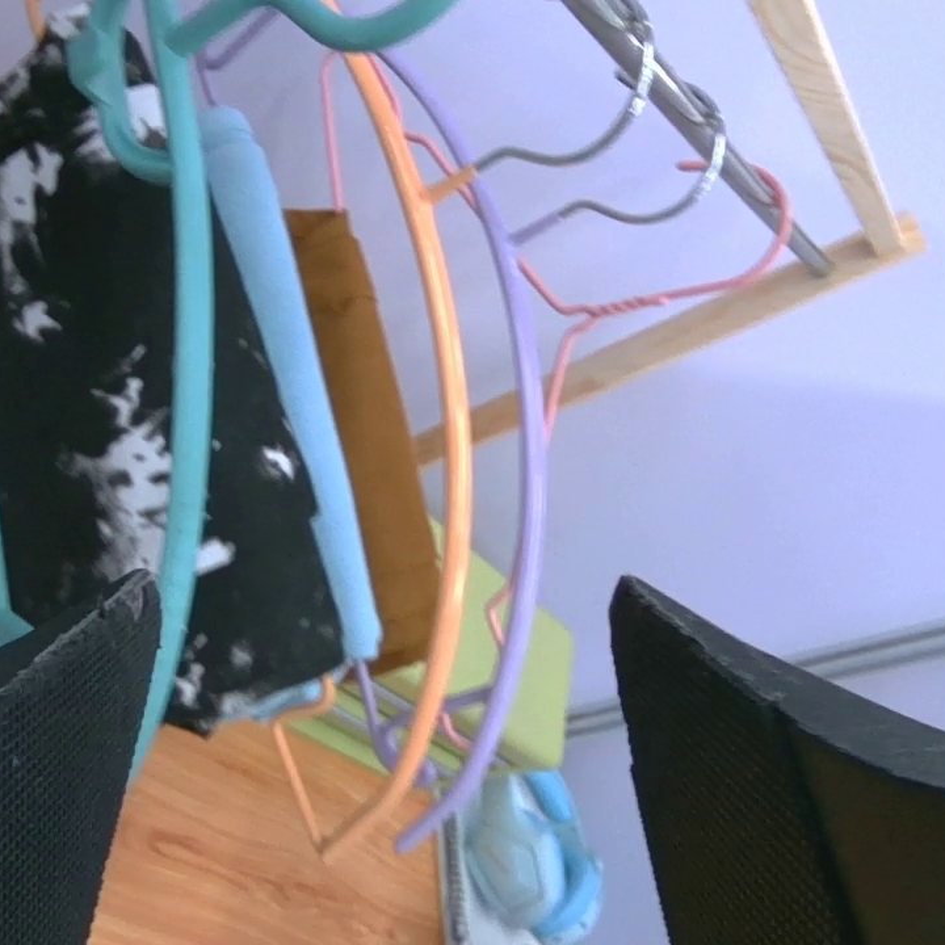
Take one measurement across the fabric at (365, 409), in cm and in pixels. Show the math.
Real size: about 25.4 cm
Edges: (328, 211), (414, 662)
Size in the image = sqrt((414 - 328)^2 + (662 - 211)^2) = 459 px
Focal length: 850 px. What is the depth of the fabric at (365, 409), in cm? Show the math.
Distance = focal length * real size / size in the image = 850 * 25.4 / 459 = 47.0 cm
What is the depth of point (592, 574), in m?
0.93
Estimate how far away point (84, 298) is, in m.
0.29
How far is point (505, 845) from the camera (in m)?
0.88
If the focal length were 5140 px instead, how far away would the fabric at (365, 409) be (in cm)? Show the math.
Distance = focal length * real size / size in the image = 5140 * 25.4 / 459 = 284.4 cm
